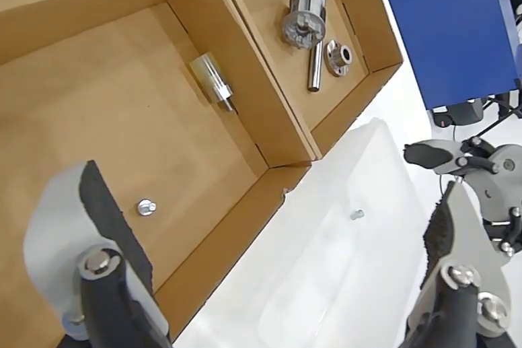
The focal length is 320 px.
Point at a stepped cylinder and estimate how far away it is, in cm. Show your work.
Position in the image: (212, 80)
Endpoints: (198, 57), (227, 109)
Apparent size = √((227 − 198)² + (109 − 57)²) = 60 px
Actual size ≈ 5.7 cm
Distance from the camera = focal length × actual size / apparent size = 320 × 5.7 / 60 = 30.4 cm
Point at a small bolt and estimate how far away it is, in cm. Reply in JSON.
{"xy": [144, 209], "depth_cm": 26.0}
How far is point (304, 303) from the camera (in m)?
0.402
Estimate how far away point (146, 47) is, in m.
0.287
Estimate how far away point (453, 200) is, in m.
0.111
